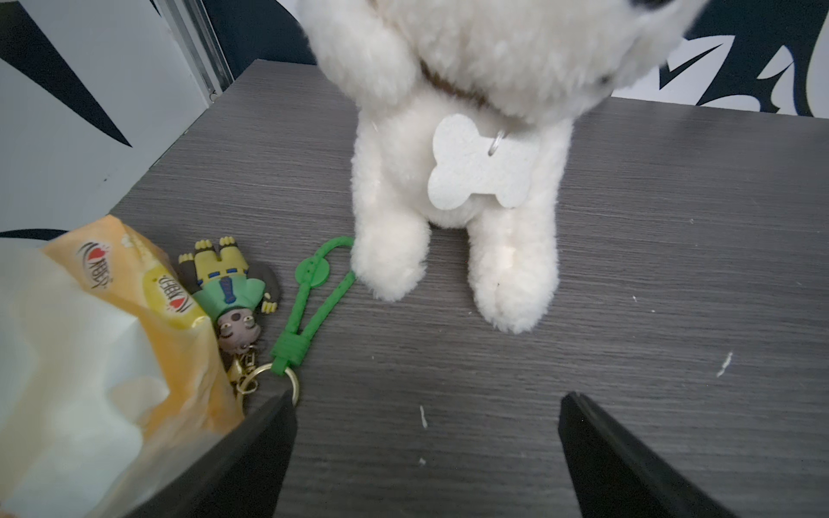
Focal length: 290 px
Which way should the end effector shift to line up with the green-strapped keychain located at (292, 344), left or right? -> Left.
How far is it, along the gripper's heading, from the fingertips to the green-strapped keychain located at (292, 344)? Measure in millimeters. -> 60 millimeters.
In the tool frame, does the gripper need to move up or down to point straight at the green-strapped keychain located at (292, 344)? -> Down.
